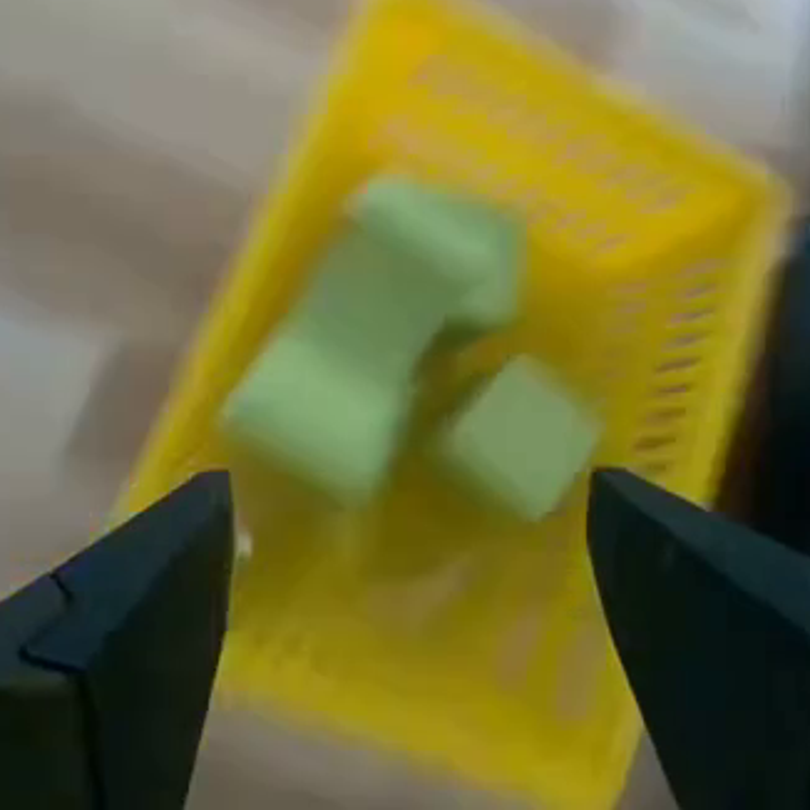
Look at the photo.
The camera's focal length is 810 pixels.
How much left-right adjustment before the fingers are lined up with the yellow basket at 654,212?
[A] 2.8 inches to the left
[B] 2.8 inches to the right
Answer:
B
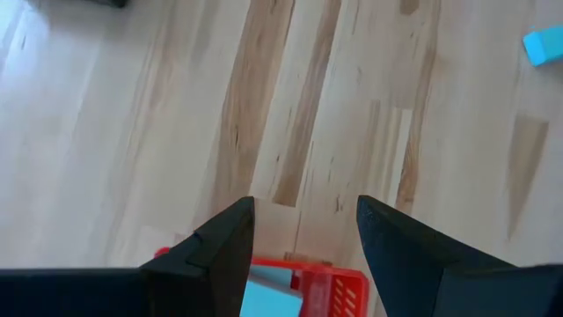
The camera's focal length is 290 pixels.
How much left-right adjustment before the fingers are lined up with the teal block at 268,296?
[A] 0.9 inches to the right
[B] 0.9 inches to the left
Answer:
B
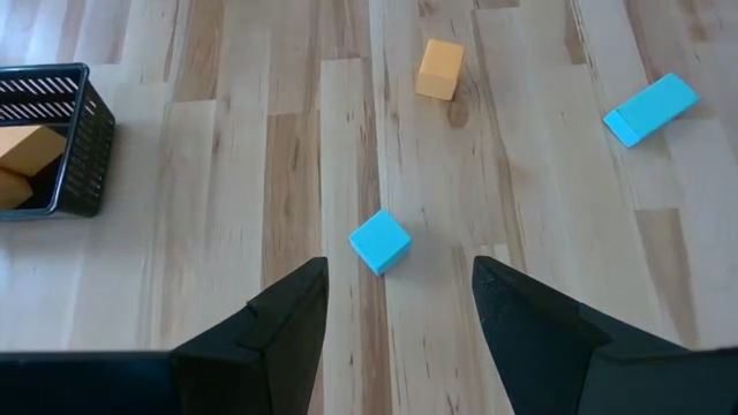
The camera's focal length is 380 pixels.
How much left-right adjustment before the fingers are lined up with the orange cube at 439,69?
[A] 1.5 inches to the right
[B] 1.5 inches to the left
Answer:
A
